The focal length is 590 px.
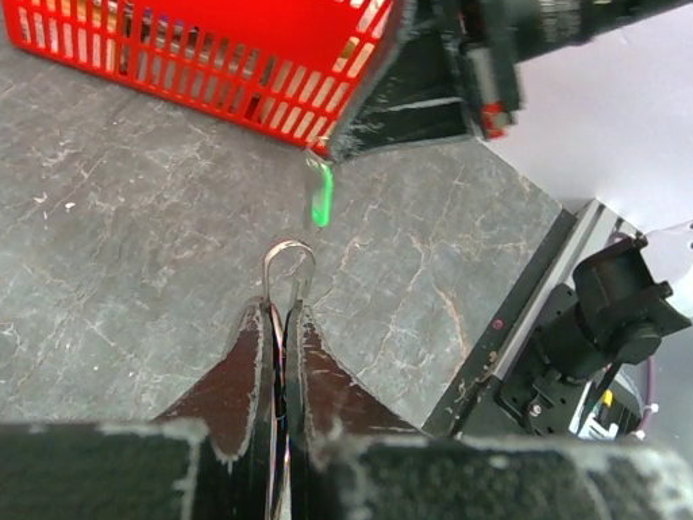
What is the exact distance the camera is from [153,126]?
58.2cm

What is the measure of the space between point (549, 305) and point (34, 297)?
0.507 metres

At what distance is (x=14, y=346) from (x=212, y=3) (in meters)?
0.331

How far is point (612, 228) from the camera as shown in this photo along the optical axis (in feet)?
2.638

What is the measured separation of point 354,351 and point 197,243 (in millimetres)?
171

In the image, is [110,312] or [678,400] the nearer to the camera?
[110,312]

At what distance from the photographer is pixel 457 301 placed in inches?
24.14

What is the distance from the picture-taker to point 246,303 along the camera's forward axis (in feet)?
1.658

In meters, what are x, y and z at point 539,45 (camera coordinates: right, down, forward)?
(0.087, -0.098, 0.273)

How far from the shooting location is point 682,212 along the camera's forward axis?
78.9 centimetres

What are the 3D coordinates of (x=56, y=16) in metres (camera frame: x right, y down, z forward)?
(-0.277, -0.232, 0.523)

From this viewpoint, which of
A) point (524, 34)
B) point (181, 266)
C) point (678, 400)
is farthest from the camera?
point (678, 400)

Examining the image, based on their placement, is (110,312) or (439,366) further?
(439,366)

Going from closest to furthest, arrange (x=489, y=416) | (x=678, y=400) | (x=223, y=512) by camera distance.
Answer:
(x=223, y=512) → (x=489, y=416) → (x=678, y=400)

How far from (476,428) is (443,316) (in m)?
0.115

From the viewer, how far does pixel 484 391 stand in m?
0.555

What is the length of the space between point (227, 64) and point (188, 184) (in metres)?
0.124

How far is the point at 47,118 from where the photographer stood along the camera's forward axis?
0.532 metres

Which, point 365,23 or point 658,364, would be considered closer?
point 365,23

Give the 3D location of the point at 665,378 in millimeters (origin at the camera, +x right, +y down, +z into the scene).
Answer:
(345, 129, 671)

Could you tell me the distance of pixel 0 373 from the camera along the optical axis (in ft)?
1.272

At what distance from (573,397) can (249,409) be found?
0.564 meters

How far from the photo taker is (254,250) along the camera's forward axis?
1.787 feet
